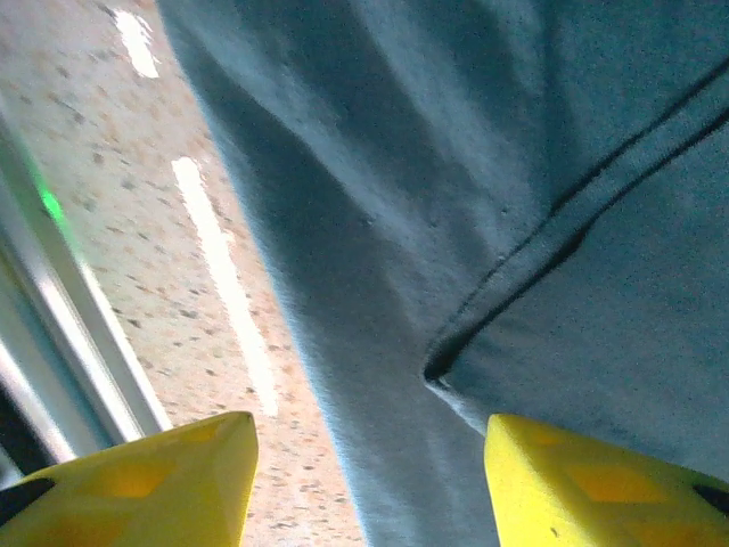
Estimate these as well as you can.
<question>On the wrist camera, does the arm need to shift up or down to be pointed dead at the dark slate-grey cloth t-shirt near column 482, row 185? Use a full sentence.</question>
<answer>In the wrist camera image, pointing straight at the dark slate-grey cloth t-shirt near column 482, row 185 requires the gripper to move up.</answer>
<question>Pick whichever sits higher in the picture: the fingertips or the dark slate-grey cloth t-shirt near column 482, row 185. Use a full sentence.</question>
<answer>In the picture, the dark slate-grey cloth t-shirt near column 482, row 185 appears higher than the fingertips.</answer>
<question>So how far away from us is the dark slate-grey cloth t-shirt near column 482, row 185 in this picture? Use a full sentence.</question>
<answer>The image puts the dark slate-grey cloth t-shirt near column 482, row 185 at a depth of 11.6 cm.</answer>
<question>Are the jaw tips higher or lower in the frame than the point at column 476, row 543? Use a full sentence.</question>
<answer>In the frame, the jaw tips appear higher than the point at column 476, row 543.</answer>
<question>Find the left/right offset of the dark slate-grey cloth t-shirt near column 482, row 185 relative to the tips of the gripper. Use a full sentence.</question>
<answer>With respect to the gripper tips, the lateral displacement of the dark slate-grey cloth t-shirt near column 482, row 185 is 2.9 cm right.</answer>
